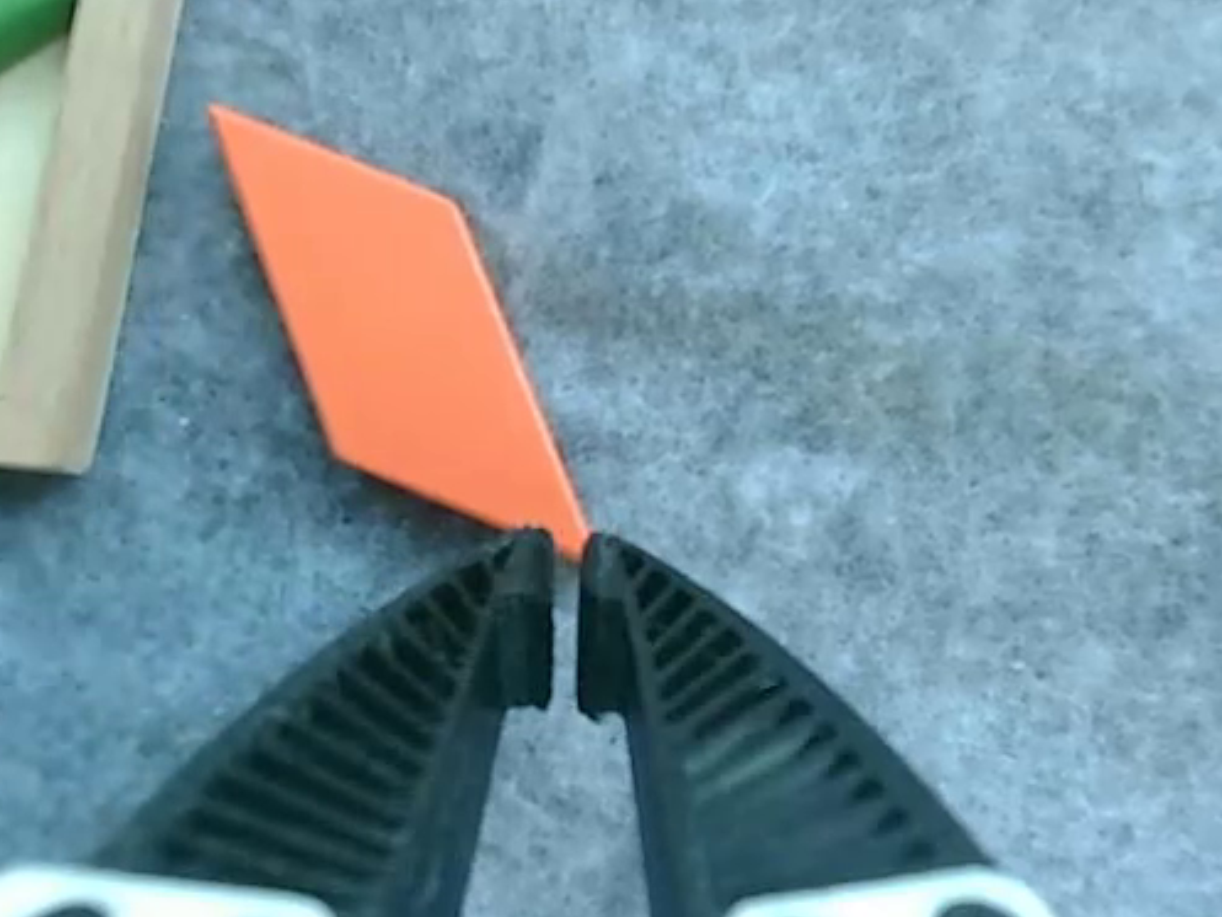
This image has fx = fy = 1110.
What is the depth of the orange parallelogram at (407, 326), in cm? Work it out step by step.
True size ≈ 2.5 cm
Edges: (301, 369), (495, 291)
Size in the image = sqrt((495 - 301)^2 + (369 - 291)^2) = 209 px
Depth = focal length * true size / size in the image = 1110 * 2.5 / 209 = 13.3 cm
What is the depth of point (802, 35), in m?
0.159
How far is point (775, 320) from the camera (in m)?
0.150
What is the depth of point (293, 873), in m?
0.077
